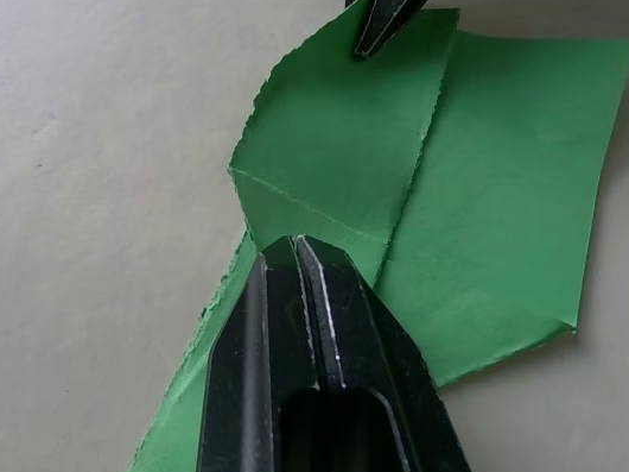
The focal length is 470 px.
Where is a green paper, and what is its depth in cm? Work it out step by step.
Location: (481, 279)
Edge pixels: (413, 188), (590, 224)
Size in pixels = sqrt((590 - 413)**2 + (224 - 188)**2) = 181 px
True size ~ 4.2 cm
Depth = focal length * true size / size in pixels = 470 * 4.2 / 181 = 10.9 cm
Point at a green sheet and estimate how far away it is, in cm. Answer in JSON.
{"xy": [465, 232], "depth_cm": 10.9}
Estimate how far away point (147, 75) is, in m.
0.14
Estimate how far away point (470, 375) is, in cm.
9.7
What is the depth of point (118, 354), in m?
0.10
